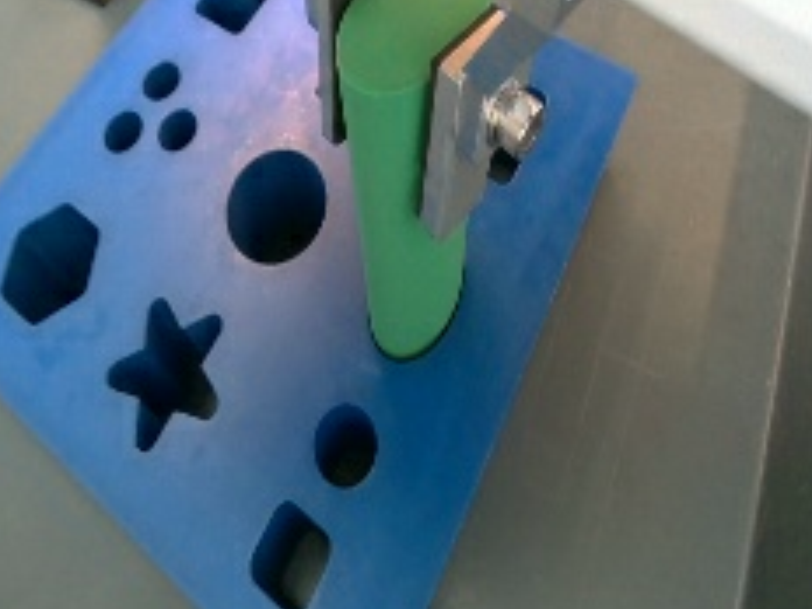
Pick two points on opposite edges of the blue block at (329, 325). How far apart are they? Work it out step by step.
Actual size ≈ 22.9 cm
Endpoints: (10, 173), (506, 410)
Apparent size = sqrt((506 - 10)^2 + (410 - 173)^2) = 550 px
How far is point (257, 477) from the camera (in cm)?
19.0
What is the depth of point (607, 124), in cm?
23.1
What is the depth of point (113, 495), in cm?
19.2
